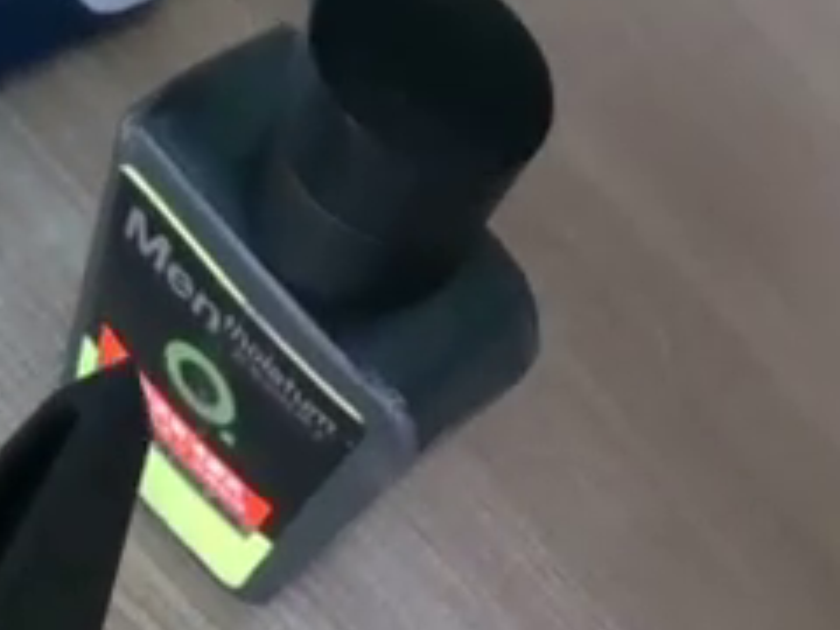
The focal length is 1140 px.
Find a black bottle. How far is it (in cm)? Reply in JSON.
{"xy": [288, 127], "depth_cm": 13.2}
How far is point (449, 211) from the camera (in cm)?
13.5
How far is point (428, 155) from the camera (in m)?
0.127
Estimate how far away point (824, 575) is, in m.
0.280
